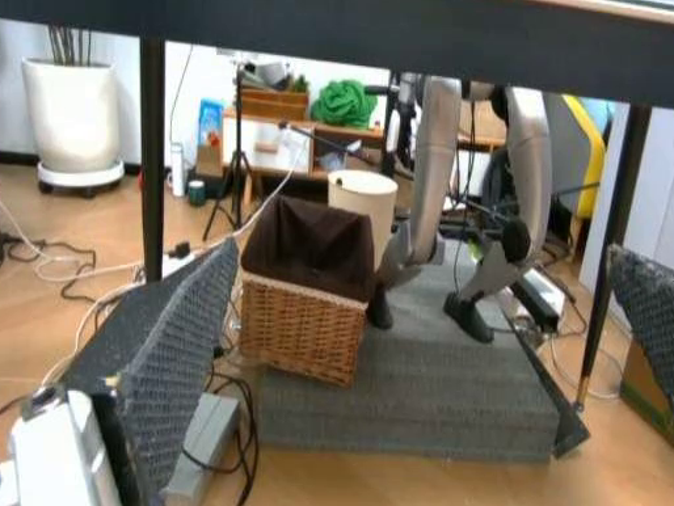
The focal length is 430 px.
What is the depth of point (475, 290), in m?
1.337
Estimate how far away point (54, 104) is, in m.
2.051
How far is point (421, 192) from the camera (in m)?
1.083
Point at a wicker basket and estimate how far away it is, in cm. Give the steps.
Location: (302, 329)
Edge pixels: (242, 314), (359, 345)
Apparent span = sqrt((359 - 242)**2 + (345 - 314)**2) = 121 px
Actual span ~ 28.7 cm
Depth = focal length * actual span / apparent span = 430 * 28.7 / 121 = 102.0 cm
